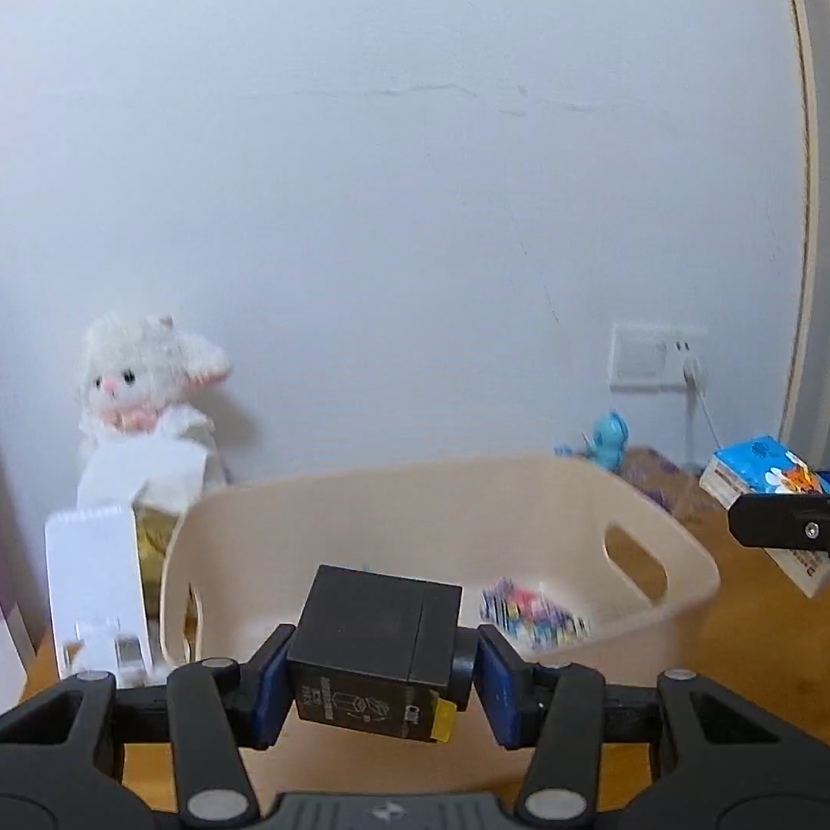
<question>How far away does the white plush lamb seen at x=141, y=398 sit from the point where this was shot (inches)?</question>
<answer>Maybe 19.6 in.</answer>
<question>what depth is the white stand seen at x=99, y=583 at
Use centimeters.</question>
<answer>The depth is 33.8 cm.</answer>
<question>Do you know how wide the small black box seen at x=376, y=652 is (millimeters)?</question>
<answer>Around 44 mm across.</answer>
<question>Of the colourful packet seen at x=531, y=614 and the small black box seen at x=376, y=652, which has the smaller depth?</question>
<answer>The small black box is in front.</answer>
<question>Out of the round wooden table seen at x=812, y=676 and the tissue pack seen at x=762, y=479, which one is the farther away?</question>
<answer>It would be the round wooden table.</answer>
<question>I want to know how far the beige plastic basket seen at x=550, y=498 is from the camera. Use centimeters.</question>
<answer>Roughly 43.9 cm from the viewpoint.</answer>
